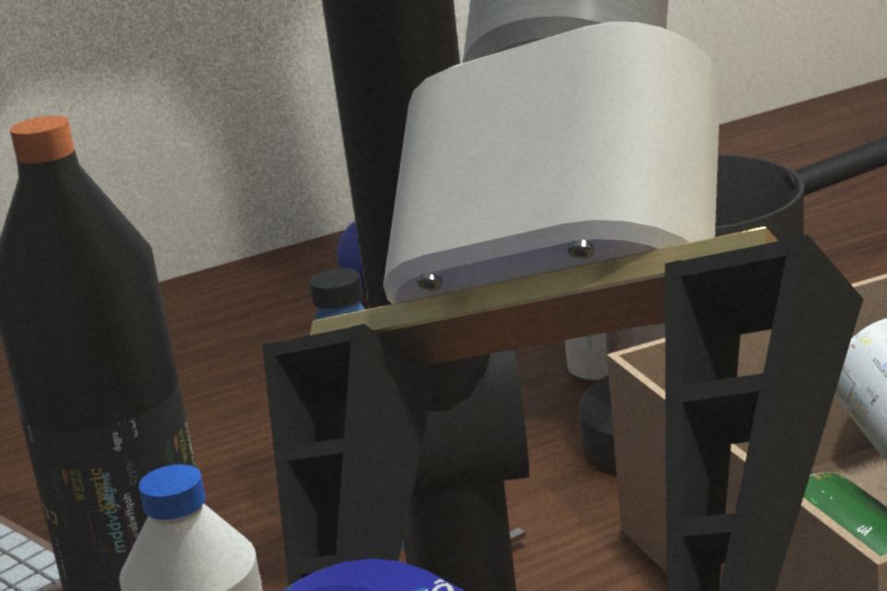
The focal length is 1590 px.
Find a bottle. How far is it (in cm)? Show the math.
Position in the image: (85, 355)
Edges: (8, 368), (169, 335)
Size in pixels = √((169 - 8)² + (368 - 335)²) = 164 px
True size ≈ 8.6 cm
Distance from the camera = focal length · true size / size in pixels = 1590 · 8.6 / 164 = 83.4 cm
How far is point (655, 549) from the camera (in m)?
0.94
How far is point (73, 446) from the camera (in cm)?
84.6
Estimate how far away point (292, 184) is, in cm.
148.0
